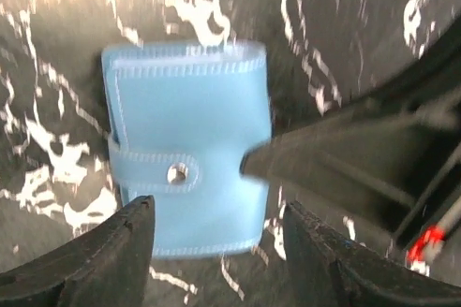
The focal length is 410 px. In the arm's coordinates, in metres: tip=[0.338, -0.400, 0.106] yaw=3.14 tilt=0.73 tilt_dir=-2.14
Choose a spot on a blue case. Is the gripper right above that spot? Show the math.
Blue case: at (186, 157)
Spot straight below the gripper: (172, 171)
Offset right in the image ≈ 0.006 m
Offset up in the image ≈ 0.007 m
Image right, in the arm's axes = (cos(yaw), sin(yaw)) = (cos(3.14), sin(3.14)) = (-1.000, 0.002)
Image up, in the arm's axes = (-sin(yaw), cos(yaw)) = (-0.002, -1.000)
Move = offset right × image right + offset up × image up = 0.006 × (-1.000, 0.002) + 0.007 × (-0.002, -1.000) = (-0.006, -0.007) m
Goal = tip + move = (0.338, -0.400) + (-0.006, -0.007) = (0.332, -0.407) m
Distance to move = √((-0.006)² + (-0.007)²) = 0.009 m
Lined up (within 0.02 m)? 0.009 < 0.02, so yes
